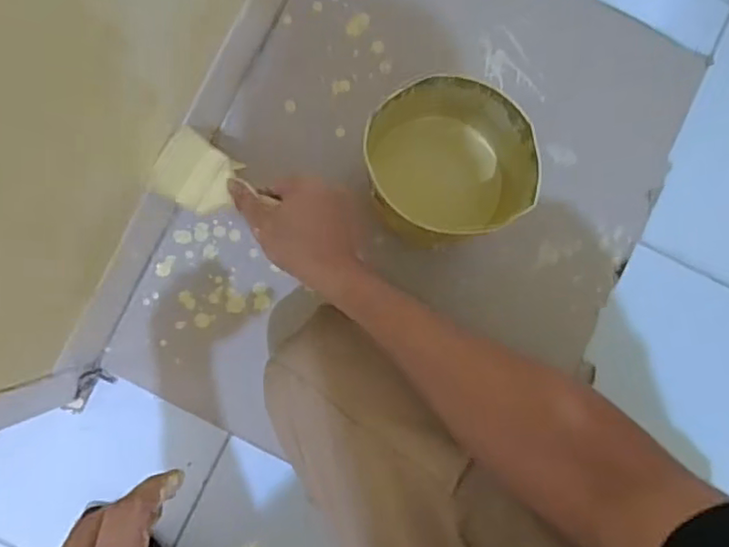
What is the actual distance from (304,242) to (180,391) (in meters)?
0.302

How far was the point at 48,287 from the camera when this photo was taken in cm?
50.7

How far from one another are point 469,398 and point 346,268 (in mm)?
132

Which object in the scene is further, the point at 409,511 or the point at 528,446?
the point at 409,511

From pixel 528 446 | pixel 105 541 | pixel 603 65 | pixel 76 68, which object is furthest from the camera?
pixel 603 65

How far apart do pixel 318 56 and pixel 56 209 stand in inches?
13.32

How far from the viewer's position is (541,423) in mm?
366

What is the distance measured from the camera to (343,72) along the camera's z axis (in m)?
0.688

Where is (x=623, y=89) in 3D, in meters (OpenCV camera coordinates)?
(0.295, -0.209, 0.674)

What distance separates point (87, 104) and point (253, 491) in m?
0.439

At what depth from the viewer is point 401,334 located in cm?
43.3

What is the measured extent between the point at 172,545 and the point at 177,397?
161mm

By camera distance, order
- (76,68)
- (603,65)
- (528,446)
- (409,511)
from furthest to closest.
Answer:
(603,65)
(76,68)
(409,511)
(528,446)

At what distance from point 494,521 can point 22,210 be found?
0.414 meters

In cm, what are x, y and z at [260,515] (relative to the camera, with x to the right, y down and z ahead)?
(-11.5, 26.8, 69.1)

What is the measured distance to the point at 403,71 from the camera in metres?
0.683

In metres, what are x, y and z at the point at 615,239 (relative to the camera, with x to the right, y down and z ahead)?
(0.286, -0.039, 0.682)

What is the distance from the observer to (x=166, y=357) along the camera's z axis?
2.240 feet

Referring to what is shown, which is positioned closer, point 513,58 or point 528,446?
point 528,446

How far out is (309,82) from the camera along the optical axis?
688 millimetres

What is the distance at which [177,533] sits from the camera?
0.687 meters

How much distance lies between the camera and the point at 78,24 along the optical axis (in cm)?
47.9
